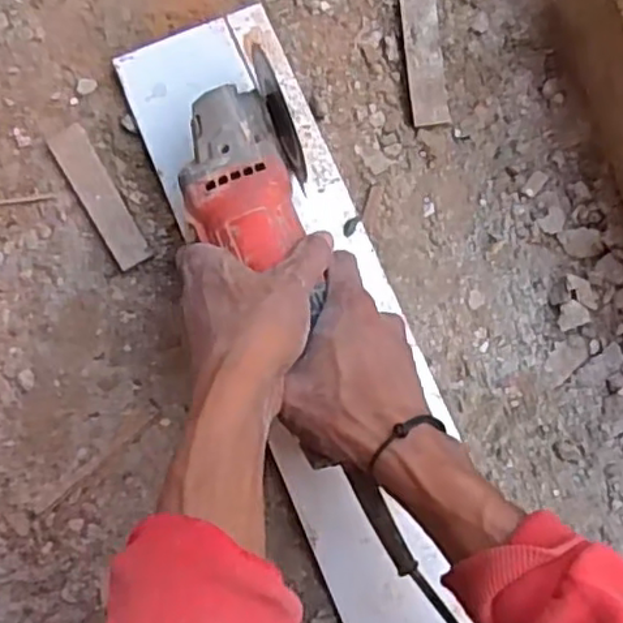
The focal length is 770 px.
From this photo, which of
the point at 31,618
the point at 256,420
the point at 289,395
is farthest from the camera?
the point at 31,618

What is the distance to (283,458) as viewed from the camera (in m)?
0.517

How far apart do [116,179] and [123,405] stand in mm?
162

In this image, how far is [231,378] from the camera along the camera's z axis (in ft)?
1.235

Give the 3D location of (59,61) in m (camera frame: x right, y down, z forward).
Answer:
(-0.190, -0.190, 0.592)

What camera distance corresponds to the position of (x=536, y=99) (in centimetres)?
55.2

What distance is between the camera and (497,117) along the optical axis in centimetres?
56.2

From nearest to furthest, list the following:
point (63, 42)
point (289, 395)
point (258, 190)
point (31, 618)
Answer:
1. point (289, 395)
2. point (258, 190)
3. point (31, 618)
4. point (63, 42)

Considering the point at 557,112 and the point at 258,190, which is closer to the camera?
the point at 258,190

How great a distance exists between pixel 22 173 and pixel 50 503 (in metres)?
0.235

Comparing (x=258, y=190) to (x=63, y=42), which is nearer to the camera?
(x=258, y=190)

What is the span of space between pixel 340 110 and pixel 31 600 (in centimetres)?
39.8

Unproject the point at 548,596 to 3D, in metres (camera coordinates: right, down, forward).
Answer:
(0.104, 0.125, 0.337)

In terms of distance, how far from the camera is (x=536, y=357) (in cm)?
52.9

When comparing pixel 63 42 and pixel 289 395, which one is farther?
pixel 63 42

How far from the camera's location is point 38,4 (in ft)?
1.986

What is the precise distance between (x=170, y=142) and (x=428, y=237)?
19.8cm

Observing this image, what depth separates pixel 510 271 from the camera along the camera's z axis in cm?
54.2

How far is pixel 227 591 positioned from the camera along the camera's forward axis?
1.042 ft

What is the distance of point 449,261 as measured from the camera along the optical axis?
1.797 feet

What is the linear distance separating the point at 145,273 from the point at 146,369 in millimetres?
68

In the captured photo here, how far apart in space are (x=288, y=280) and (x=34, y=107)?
28.6 cm

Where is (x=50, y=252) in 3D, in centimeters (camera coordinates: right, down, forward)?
(-18.5, -4.3, 56.6)
